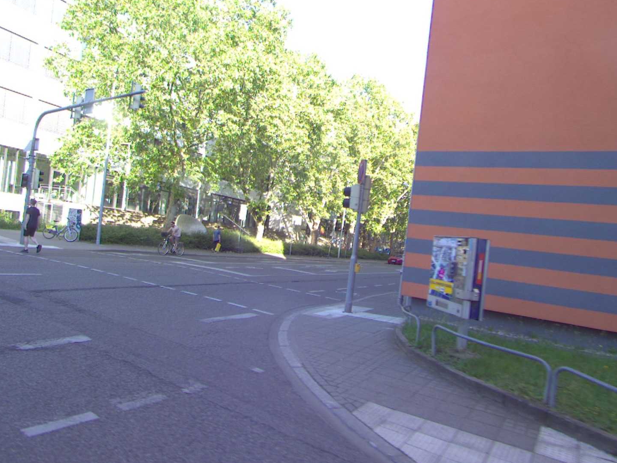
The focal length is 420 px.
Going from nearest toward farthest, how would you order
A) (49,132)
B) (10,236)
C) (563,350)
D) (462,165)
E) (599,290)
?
1. (563,350)
2. (599,290)
3. (462,165)
4. (10,236)
5. (49,132)

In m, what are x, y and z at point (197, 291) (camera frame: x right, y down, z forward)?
(-2.77, 1.44, 10.43)

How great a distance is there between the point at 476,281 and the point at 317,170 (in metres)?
41.1

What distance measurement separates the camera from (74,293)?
8.07 meters

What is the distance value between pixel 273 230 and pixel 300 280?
125ft

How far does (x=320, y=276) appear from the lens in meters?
20.2

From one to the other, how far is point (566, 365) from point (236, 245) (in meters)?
27.2

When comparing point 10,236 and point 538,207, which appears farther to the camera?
point 10,236

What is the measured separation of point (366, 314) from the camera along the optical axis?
10226 millimetres

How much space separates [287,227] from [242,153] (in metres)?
21.5

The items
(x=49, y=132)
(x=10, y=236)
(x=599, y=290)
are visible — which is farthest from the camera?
(x=49, y=132)

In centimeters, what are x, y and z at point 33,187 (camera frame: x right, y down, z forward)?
(-1164, -180, 1757)

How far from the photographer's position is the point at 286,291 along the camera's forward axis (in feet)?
42.2

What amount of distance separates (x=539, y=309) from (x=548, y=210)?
5.51 ft

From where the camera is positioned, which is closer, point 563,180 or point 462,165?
point 563,180

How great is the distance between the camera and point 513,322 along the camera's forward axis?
308 inches

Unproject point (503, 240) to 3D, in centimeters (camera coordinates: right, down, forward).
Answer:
(355, 16, 785)

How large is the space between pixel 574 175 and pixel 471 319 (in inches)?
145

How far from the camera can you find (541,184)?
7.61 metres

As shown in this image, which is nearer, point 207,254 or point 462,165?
point 462,165

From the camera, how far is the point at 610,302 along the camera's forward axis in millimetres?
7021

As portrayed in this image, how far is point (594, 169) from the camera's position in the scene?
7276 mm

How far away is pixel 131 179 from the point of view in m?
24.4
